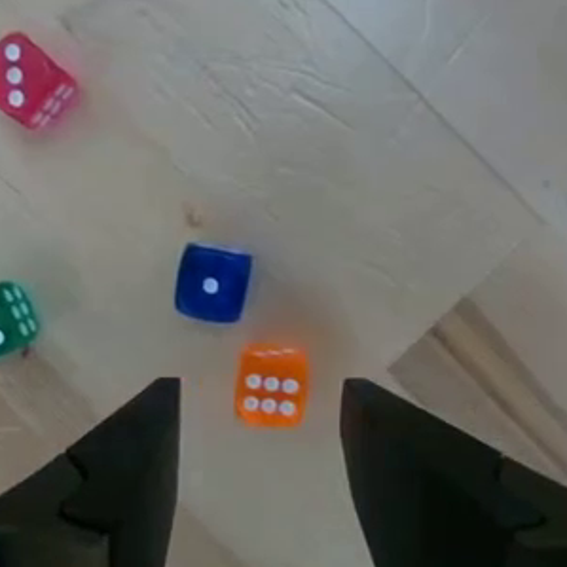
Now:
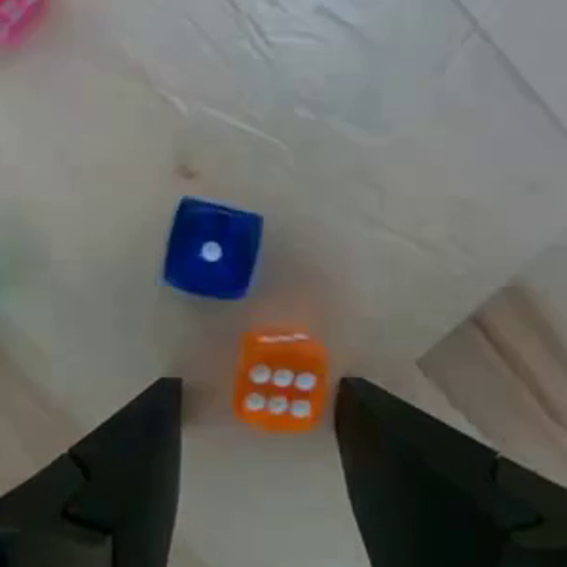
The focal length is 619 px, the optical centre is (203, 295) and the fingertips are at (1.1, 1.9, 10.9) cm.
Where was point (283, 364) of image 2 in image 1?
[271, 373]
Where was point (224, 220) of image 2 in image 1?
[220, 261]
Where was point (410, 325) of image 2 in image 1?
[381, 338]
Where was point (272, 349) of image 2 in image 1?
[263, 362]
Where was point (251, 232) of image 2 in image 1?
[242, 269]
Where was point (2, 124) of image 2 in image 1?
[47, 191]
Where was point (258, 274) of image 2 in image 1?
[250, 302]
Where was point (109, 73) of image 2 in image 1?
[128, 148]
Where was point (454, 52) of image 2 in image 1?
[403, 118]
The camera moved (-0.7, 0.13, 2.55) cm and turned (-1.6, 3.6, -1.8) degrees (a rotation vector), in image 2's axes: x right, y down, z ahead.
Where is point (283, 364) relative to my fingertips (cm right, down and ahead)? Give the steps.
In image 1: (271, 373)
Lens distortion: small
With the camera's turn undone = (271, 373) rotated by (1.6, -3.6, 1.8) degrees = (230, 357)
Shift in x = 230 − 283 = -53 px
Pixels from centre = 230 − 203 = 27 px
Depth = (focal length × move right − pixels from centre × move ahead) ÷ shift = (619 × (-0.7) − 27 × 2.55) ÷ (-53) = (-433.3 − 68.85) ÷ (-53) = -502.15 ÷ (-53) = 9.5 cm
Right of the camera = (x − centre x) × depth ÷ focal length = (283 − 203) × 9.5 ÷ 619 = 1.2 cm
Down from the camera = (y − centre y) × depth ÷ focal length = (364 − 295) × 9.5 ÷ 619 = 1.1 cm
Offset = (right, down, depth) − fingertips = (1.2, 1.1, 9.5) − (1.1, 1.9, 10.9) = (0.1, -0.8, -1.4) cm
Between the fingers? maybe
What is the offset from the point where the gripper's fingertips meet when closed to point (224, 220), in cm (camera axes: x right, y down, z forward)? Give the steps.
In image 1: (220, 261)
Lens distortion: small
With the camera's turn undone = (220, 261) rotated by (1.6, -3.6, 1.8) degrees = (182, 244)
Shift in x = 182 − 224 = -42 px
Pixels from centre = 182 − 203 = -21 px
Depth = (focal length × move right − pixels from centre × move ahead) ÷ shift = (619 × (-0.7) − (-21) × 2.55) ÷ (-42) = (-433.3 − (-53.55)) ÷ (-42) = -379.75 ÷ (-42) = 9.0 cm
Right of the camera = (x − centre x) × depth ÷ focal length = (224 − 203) × 9.0 ÷ 619 = 0.3 cm
Down from the camera = (y − centre y) × depth ÷ focal length = (220 − 295) × 9.0 ÷ 619 = -1.1 cm
Offset = (right, down, depth) − fingertips = (0.3, -1.1, 9.0) − (1.1, 1.9, 10.9) = (-0.8, -3.0, -1.9) cm
Between the fingers? no
